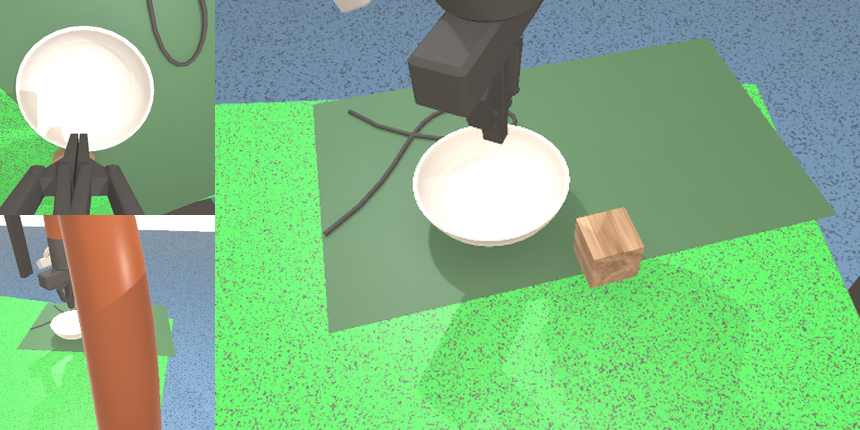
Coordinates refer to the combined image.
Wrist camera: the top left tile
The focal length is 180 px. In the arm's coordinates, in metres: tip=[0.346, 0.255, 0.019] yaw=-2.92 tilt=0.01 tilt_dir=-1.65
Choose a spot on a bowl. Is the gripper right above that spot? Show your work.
Bowl: at (84, 87)
Where the gripper would land: (84, 90)
Offset right in the picture ≈ 0.000 m
Offset up in the picture ≈ 0.005 m
Picture right, in the arm's axes = (cos(yaw), sin(yaw)) = (cos(-2.92), sin(-2.92)) = (-0.976, -0.220)
Picture up, in the arm's axes = (-sin(yaw), cos(yaw)) = (0.220, -0.976)
Move = offset right × picture right + offset up × picture up = 0.000 × (-0.976, -0.220) + 0.005 × (0.220, -0.976) = (0.001, -0.005) m
New position = tip + move = (0.346, 0.255) + (0.001, -0.005) = (0.347, 0.250) m
Length of the move = √(0.001² + (-0.005)²) = 0.005 m
Lined up (within 0.02 m)? 0.005 < 0.02, so yes
